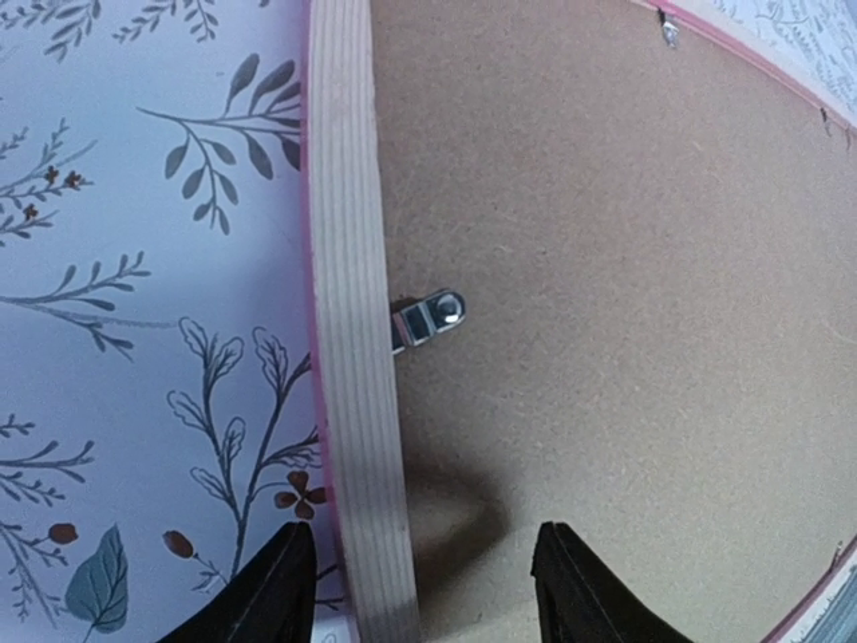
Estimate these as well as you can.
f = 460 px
length (the metal clip near (433, 315)): 2 cm
sensor-to-metal clip near (433, 315) distance: 10 cm
